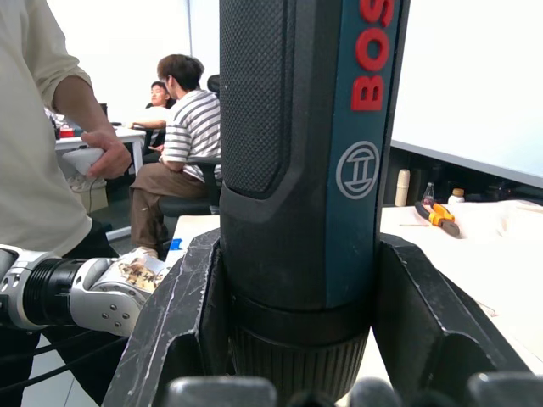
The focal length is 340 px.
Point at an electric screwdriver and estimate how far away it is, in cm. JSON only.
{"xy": [310, 67], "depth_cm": 5.7}
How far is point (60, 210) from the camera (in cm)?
65.6
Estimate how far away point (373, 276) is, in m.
0.08
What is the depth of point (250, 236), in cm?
6.9
